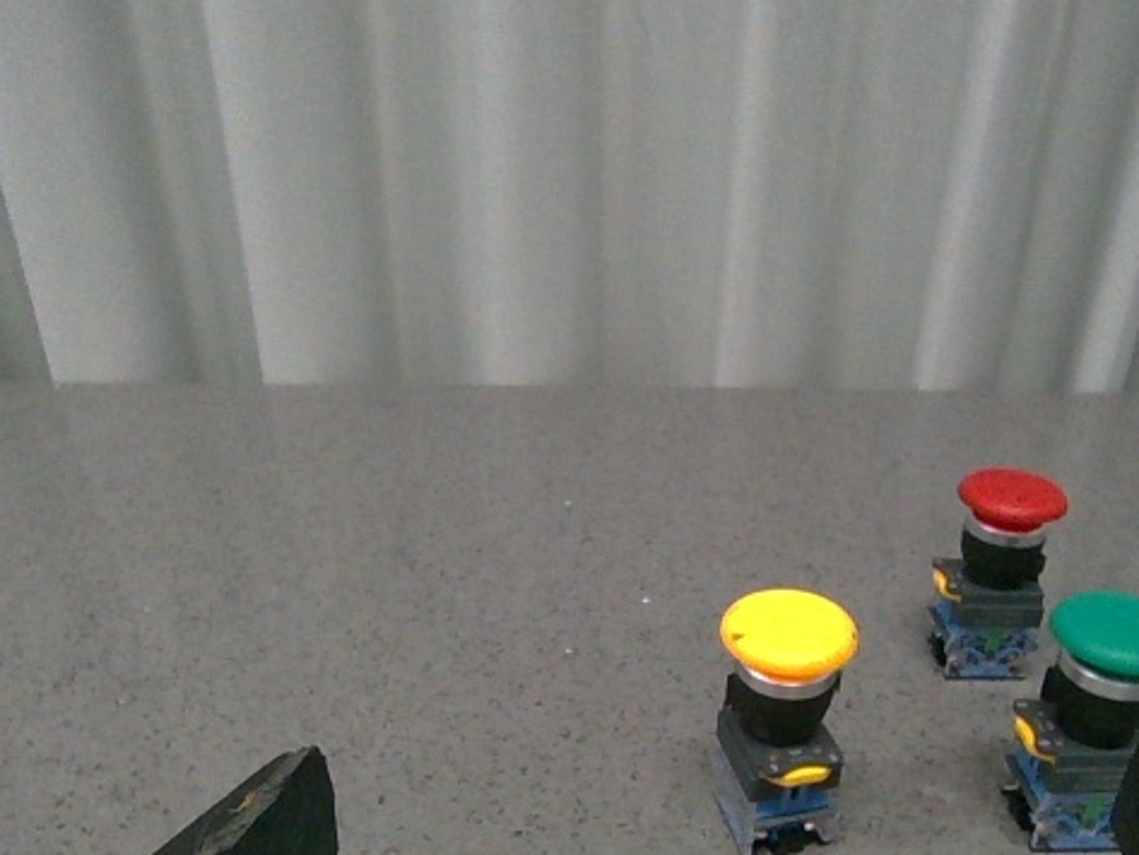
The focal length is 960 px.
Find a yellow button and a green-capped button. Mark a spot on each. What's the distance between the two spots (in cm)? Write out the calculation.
Yellow button: at (793, 637), depth ≈ 26.6 cm
Green-capped button: at (1123, 637), depth ≈ 26.6 cm
Difference in the image plane ≈ 9.2 cm
Depth difference = 26.6 − 26.6 = 0.0 cm
Distance = √(difference in the image plane² + depth difference²) = √(9.2² + 0.0²) = 9.2 cm
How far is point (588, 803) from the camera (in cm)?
31.3
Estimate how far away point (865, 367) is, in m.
0.686
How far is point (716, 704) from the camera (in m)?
0.360
